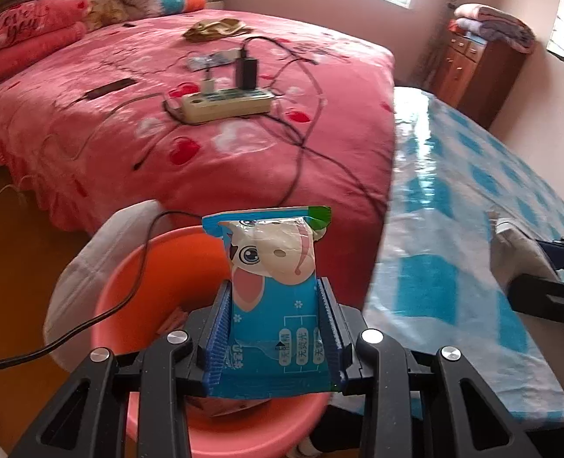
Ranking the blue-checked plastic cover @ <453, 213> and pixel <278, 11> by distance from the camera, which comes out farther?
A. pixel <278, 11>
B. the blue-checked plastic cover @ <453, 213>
A
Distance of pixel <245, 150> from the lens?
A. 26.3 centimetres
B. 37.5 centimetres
B
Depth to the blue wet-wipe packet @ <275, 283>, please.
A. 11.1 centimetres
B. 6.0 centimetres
A
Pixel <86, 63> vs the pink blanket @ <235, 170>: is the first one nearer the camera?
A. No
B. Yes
A
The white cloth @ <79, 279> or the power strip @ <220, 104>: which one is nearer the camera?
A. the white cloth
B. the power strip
A
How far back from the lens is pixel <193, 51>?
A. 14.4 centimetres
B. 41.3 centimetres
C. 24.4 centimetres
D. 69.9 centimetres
D
